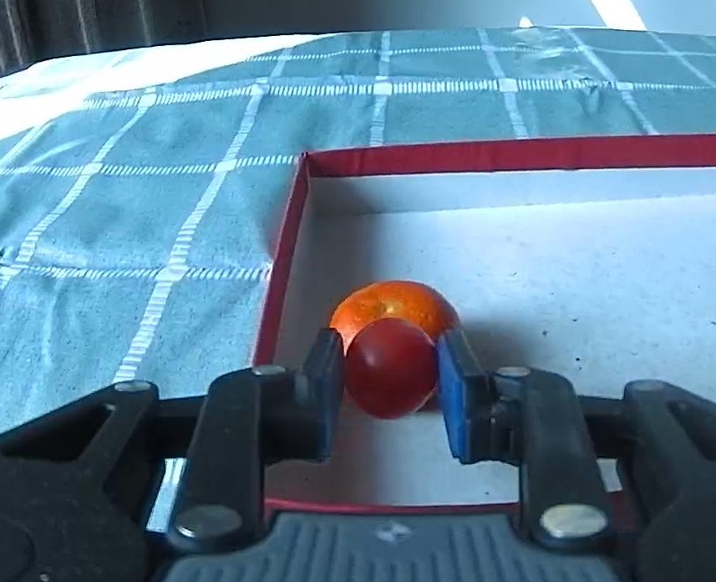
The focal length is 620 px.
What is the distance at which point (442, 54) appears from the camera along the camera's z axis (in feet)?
1.61

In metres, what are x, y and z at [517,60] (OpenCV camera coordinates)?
(0.130, -0.186, 0.471)

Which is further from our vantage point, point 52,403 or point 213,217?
point 213,217

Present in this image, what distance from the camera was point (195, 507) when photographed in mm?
68

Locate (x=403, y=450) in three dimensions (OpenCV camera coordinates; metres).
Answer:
(0.014, 0.051, 0.194)

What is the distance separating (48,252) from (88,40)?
0.74 meters

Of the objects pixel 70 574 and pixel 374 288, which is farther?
pixel 374 288

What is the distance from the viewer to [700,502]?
0.06 m

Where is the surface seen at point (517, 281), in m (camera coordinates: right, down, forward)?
(0.066, -0.003, 0.253)

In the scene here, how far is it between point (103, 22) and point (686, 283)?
3.596 ft

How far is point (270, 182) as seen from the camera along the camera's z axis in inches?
13.08

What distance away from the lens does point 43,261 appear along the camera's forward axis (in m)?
0.29

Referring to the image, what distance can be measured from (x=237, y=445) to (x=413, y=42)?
1.669 ft

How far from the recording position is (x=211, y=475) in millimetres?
74

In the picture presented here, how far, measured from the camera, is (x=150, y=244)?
0.29m

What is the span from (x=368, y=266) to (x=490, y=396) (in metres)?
0.16

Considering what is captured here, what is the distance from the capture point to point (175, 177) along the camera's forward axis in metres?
0.35

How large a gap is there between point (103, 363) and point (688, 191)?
0.949 ft

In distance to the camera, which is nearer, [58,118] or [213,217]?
[213,217]

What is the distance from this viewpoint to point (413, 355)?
0.553 feet

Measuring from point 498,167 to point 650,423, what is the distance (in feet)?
0.73

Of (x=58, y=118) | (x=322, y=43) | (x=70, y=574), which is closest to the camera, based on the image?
(x=70, y=574)

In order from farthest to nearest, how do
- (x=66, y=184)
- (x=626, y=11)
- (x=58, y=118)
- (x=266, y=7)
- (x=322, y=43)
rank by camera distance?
(x=266, y=7) → (x=626, y=11) → (x=322, y=43) → (x=58, y=118) → (x=66, y=184)
